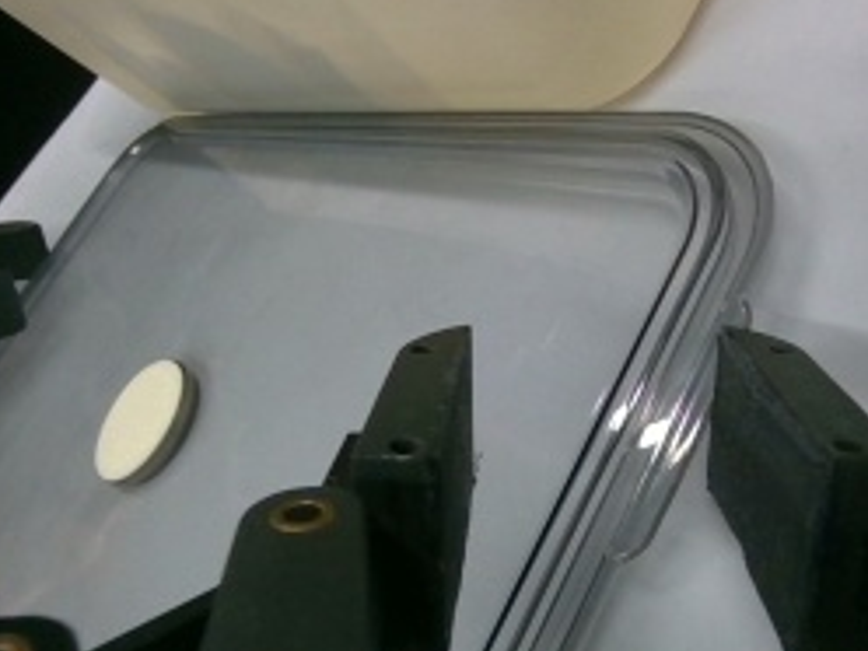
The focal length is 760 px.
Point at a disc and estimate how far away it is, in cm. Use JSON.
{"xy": [145, 421], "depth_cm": 20.2}
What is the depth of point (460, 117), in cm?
18.9
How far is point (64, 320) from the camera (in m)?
0.281
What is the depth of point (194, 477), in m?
0.186
